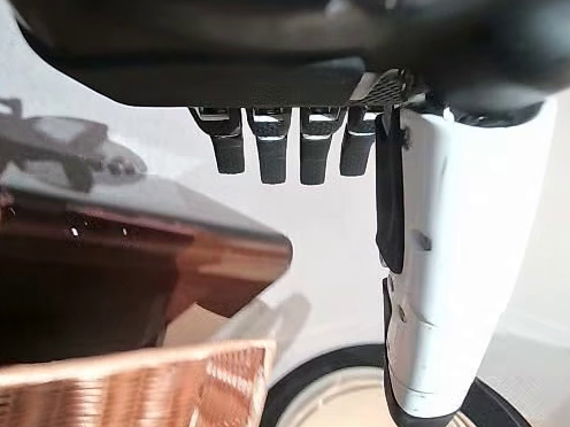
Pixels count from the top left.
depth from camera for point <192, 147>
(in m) Seen from the camera, point <192, 147> lies at a depth of 0.581 m.
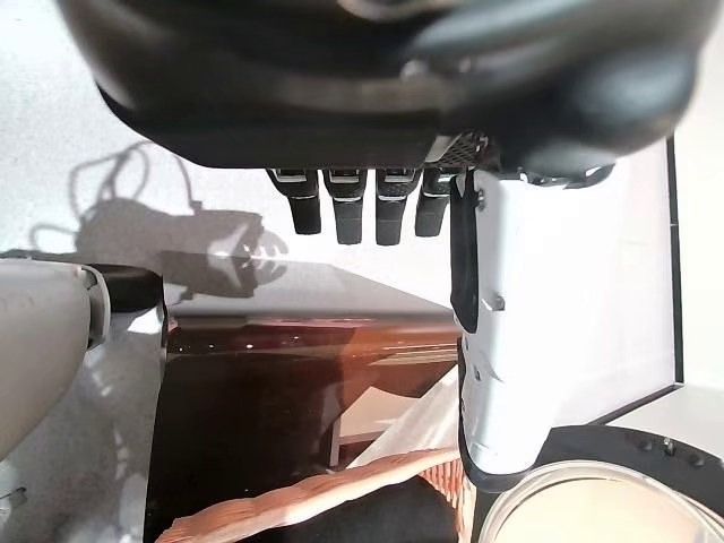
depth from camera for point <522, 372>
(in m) Seen from the camera, point <522, 372> lies at a depth of 0.074 m.
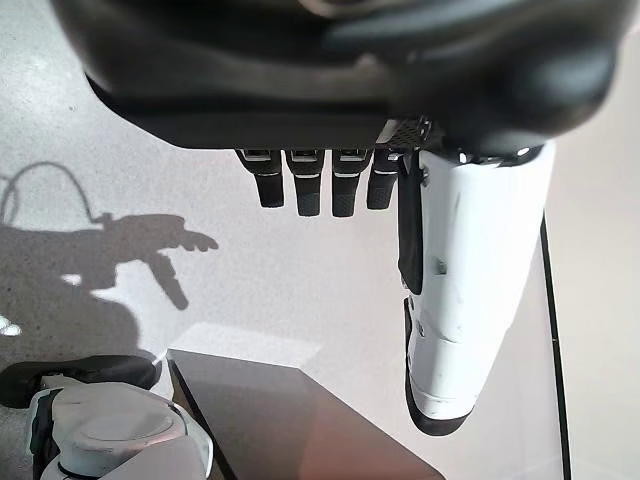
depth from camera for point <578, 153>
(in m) Seen from the camera, point <578, 153> lies at a depth of 1.224 m.
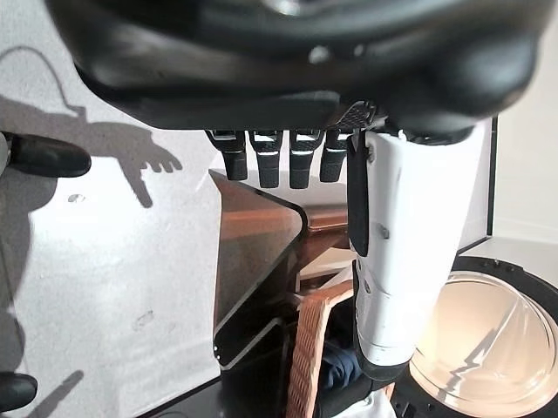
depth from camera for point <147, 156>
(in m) Seen from the camera, point <147, 156> lies at a depth of 0.502 m.
